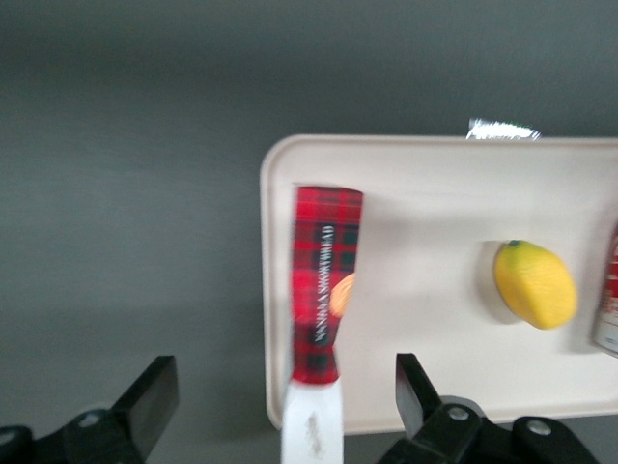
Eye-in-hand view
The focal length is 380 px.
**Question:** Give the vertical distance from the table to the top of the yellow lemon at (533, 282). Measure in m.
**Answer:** 0.052m.

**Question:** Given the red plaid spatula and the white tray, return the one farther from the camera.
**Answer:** The white tray.

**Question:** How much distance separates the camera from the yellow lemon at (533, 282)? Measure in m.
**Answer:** 0.310m.

